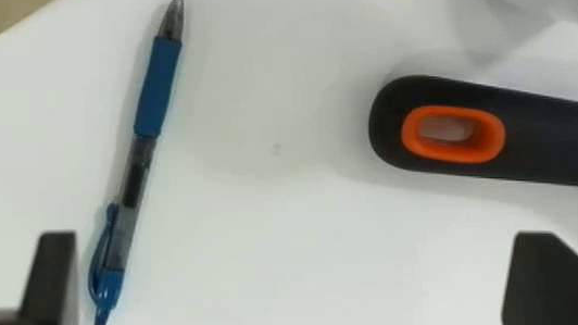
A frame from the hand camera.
### Work out how far point (556, 114) is from the camera's viewpoint. [millimetres] Roughly is fine.
333 mm

### Please report the distance between the lens and point (491, 275). [millimetres] Roughly is fine.
372 mm

### depth of point (481, 57)
[millimetres] Roughly is fine.
342 mm

